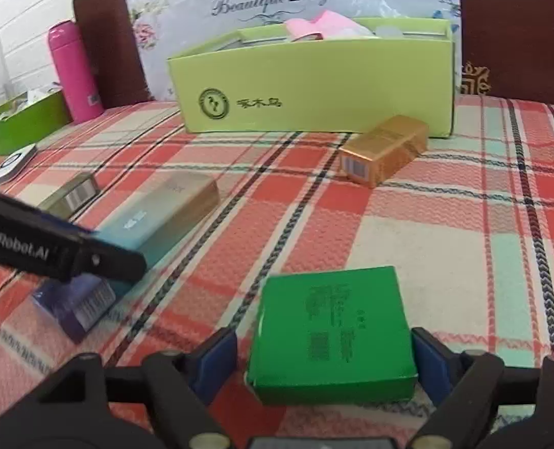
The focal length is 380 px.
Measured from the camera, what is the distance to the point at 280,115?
0.357 m

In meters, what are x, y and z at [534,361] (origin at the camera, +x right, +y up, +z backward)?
(0.113, -0.060, -0.131)

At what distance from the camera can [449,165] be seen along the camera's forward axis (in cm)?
27.2

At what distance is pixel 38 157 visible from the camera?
484 millimetres

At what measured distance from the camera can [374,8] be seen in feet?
1.306

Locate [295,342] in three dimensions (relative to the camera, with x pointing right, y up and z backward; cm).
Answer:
(0.6, -4.2, -13.1)

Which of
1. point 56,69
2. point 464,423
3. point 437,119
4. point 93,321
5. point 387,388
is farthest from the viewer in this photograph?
point 56,69

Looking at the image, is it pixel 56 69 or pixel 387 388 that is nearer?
pixel 387 388

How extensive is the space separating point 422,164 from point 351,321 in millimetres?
191

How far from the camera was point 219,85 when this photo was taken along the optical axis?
35.9cm

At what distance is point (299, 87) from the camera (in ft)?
1.080

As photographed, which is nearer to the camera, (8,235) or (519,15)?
(8,235)

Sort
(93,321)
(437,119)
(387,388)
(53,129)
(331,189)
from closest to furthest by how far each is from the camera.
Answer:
1. (387,388)
2. (93,321)
3. (331,189)
4. (437,119)
5. (53,129)

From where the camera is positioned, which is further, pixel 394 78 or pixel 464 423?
pixel 394 78

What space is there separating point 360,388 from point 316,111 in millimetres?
275

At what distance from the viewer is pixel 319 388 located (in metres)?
0.116

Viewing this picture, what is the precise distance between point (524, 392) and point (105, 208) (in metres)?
0.328

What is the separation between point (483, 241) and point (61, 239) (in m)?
0.217

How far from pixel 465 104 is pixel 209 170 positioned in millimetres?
278

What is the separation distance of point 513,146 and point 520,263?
0.154 m

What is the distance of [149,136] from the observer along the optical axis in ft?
1.418

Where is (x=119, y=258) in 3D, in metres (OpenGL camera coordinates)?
(-0.077, -0.016, -0.174)

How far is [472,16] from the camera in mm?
353
